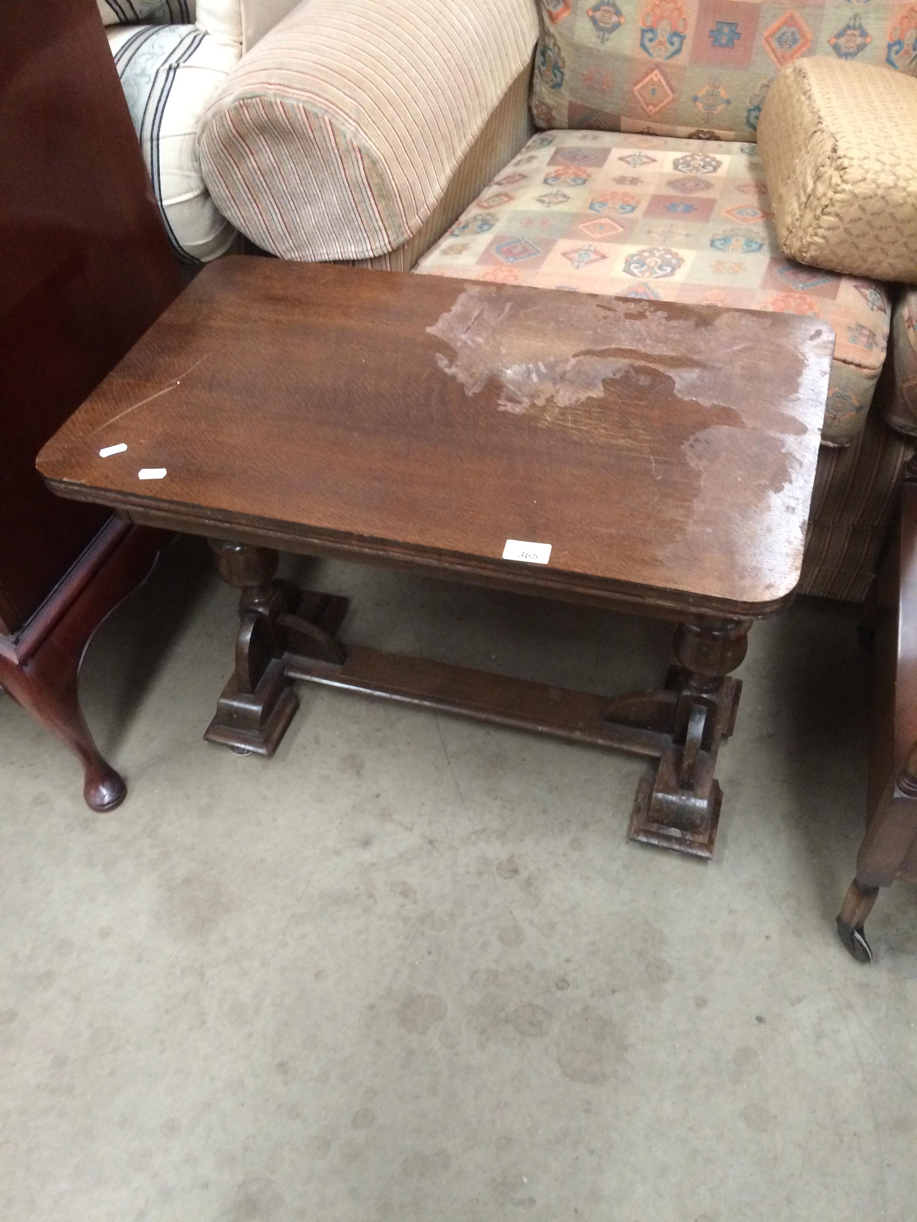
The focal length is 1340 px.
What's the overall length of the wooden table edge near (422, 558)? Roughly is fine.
Looks like 76 centimeters.
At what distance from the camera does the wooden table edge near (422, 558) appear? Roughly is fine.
Maybe 138 centimeters.
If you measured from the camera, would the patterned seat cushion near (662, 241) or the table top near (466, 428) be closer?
The table top, by the look of it.
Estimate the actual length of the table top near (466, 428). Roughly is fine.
Around 80 centimeters, longest side.
